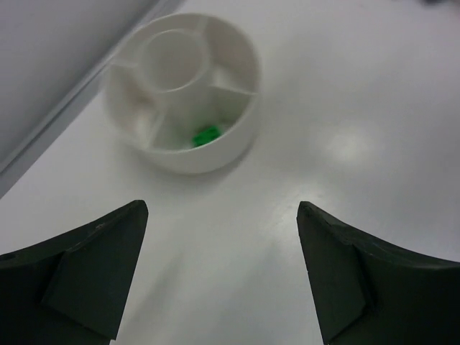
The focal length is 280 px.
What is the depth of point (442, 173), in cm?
29.7
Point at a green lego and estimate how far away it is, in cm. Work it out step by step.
Position in the image: (211, 133)
Edges: (193, 142), (218, 129)
Size in pixels = sqrt((218 - 193)^2 + (142 - 129)^2) = 28 px
True size ≈ 3.0 cm
Distance = focal length * true size / size in pixels = 280 * 3.0 / 28 = 30.0 cm
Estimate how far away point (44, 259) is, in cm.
7.3
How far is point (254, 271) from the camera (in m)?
0.292
